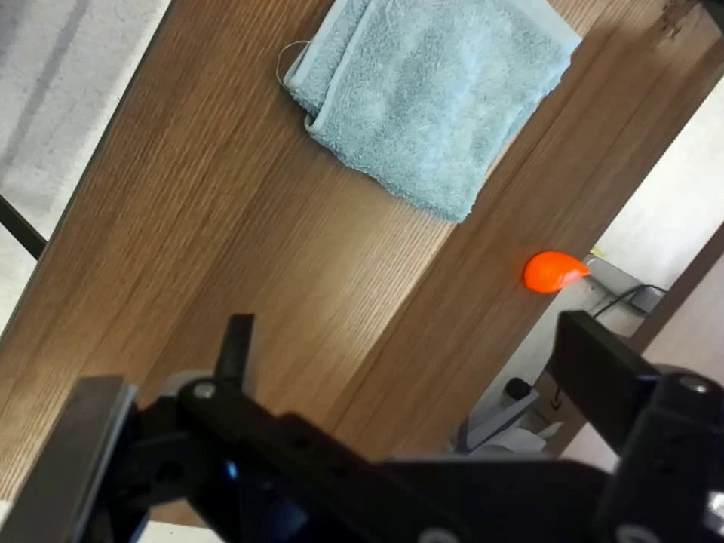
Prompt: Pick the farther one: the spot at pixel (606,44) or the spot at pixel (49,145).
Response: the spot at pixel (49,145)

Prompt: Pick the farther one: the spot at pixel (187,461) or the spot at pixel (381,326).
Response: the spot at pixel (381,326)

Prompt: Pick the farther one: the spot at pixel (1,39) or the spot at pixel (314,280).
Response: the spot at pixel (1,39)

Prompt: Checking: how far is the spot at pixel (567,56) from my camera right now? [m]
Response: 0.442 m

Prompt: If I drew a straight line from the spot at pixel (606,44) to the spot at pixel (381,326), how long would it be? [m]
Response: 0.299 m

